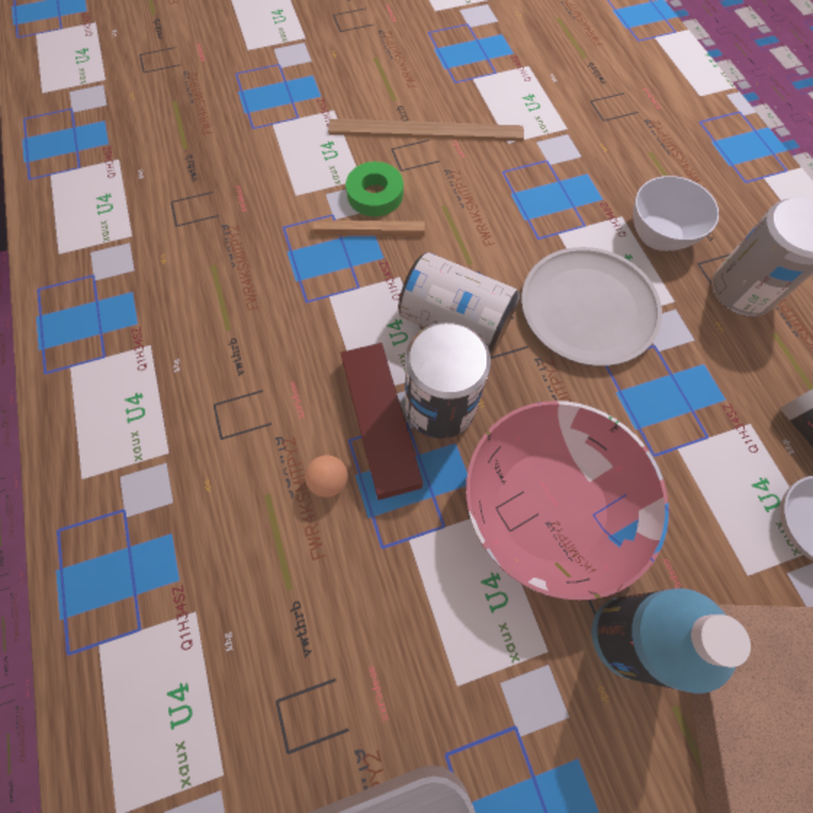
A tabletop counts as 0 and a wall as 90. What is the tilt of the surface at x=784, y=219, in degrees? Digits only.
0

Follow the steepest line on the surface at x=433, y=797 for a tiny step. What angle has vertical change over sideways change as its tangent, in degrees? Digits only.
0

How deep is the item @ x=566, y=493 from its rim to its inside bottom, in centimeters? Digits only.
4.9

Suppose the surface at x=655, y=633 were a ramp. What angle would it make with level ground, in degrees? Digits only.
55

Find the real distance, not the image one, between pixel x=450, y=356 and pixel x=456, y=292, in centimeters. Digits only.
10.0

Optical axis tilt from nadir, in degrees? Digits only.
23

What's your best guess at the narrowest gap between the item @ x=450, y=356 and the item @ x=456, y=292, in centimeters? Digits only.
2.5

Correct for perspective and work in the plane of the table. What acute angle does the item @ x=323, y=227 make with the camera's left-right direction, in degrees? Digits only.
0

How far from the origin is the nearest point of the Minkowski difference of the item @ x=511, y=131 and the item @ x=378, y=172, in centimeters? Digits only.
6.5

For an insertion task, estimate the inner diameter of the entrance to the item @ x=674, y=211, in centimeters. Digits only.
9.0

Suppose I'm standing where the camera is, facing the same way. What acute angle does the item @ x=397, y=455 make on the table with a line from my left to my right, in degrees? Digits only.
75

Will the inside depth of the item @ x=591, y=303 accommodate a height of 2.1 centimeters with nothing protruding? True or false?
False.

